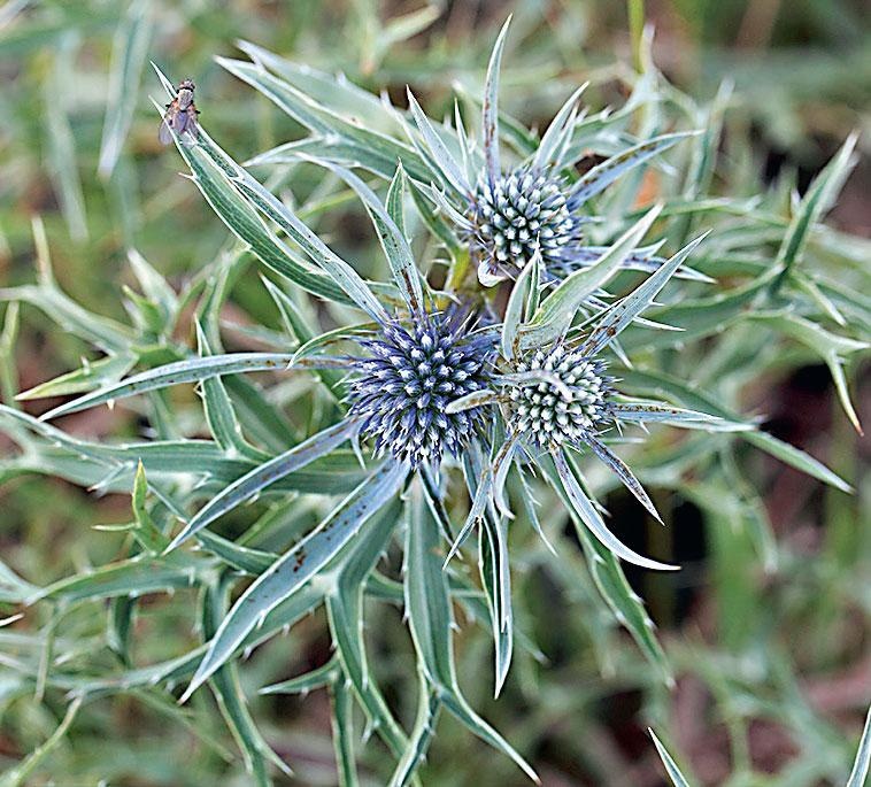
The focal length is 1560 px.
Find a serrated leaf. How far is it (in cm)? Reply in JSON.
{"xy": [176, 378], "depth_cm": 15.3}
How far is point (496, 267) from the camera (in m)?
0.16
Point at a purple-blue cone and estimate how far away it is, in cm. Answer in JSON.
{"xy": [419, 386], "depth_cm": 15.3}
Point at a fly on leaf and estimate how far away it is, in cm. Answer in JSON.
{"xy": [179, 114], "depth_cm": 14.6}
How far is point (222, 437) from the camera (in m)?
0.17
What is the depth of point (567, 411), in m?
0.14
